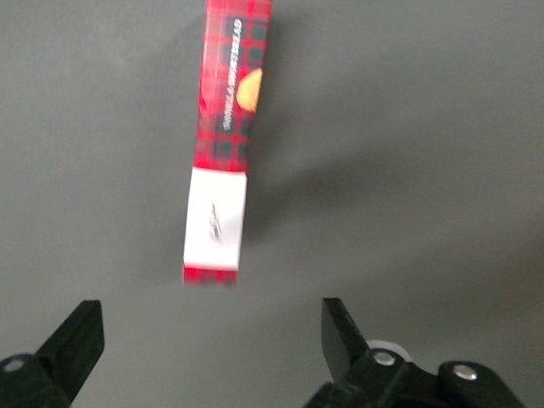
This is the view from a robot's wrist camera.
Up or down, and how much, to bring the fingers in line with the box seen at column 226, row 128 in the wrist camera picture? 7.2 cm up
lateral delta fingertips to the box seen at column 226, row 128 0.6 cm right
how far till the fingertips are even with the box seen at column 226, row 128 approximately 10.1 cm
